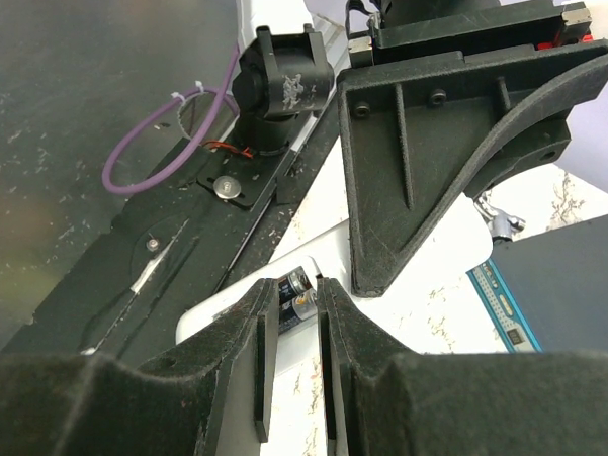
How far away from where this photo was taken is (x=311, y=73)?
37.2 cm

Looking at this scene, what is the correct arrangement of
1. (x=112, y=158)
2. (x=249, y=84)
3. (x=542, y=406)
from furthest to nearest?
(x=112, y=158) > (x=249, y=84) > (x=542, y=406)

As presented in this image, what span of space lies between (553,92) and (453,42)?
42mm

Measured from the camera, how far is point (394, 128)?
0.524ft

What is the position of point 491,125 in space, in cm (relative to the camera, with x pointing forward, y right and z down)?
(15.1, 7.2, -3.9)

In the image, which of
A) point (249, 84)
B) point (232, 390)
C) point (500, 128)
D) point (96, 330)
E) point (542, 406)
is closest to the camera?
point (542, 406)

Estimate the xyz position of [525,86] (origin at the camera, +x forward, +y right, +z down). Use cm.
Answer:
(15.1, 8.6, -5.5)

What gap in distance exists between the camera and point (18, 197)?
0.384 metres

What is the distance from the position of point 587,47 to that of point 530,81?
0.020 metres

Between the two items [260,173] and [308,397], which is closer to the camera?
[308,397]

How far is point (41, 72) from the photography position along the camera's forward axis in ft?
1.511

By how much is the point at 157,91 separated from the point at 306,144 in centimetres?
19.2

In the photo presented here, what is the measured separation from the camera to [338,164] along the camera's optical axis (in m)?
0.508

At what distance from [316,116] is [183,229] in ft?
0.801

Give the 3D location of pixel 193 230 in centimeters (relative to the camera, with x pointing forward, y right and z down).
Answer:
(41.4, -11.4, 0.2)

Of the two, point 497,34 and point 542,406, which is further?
point 497,34

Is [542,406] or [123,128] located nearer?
[542,406]

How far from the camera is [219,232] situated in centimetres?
42.3

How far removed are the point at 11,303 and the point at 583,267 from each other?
1.976ft

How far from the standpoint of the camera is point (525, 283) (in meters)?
0.435

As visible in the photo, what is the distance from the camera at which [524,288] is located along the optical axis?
1.411 ft

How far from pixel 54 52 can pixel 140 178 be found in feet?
0.674

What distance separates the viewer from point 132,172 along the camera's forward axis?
1.400ft
